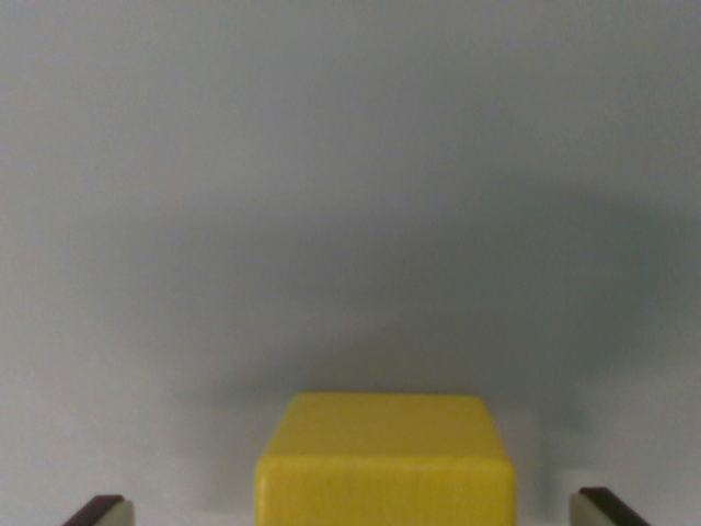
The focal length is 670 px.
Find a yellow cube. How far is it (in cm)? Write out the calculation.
Pixel: (385, 460)
Edge pixels: (260, 459), (508, 459)
Apparent span = 508 - 260 = 248 px
Real span ≈ 4.3 cm
Depth = focal length * real span / apparent span = 670 * 4.3 / 248 = 11.6 cm
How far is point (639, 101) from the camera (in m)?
0.144
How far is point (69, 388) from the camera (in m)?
0.158
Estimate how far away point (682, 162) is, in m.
0.145
